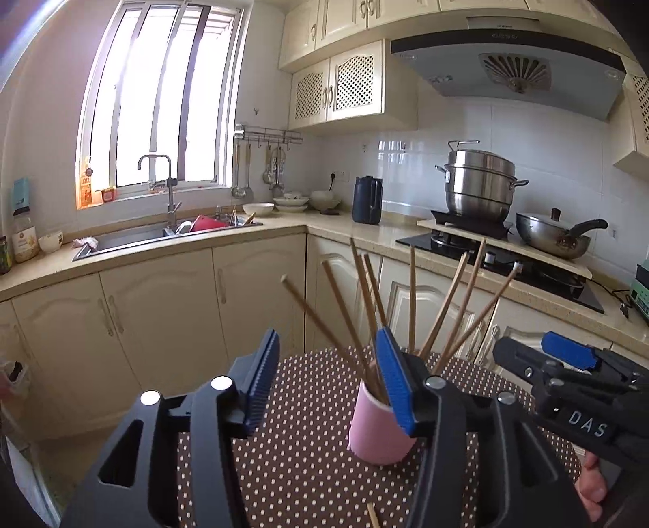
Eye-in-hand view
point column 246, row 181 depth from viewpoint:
1.40 metres
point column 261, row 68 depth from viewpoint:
1.17 metres
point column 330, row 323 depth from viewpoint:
1.12 metres
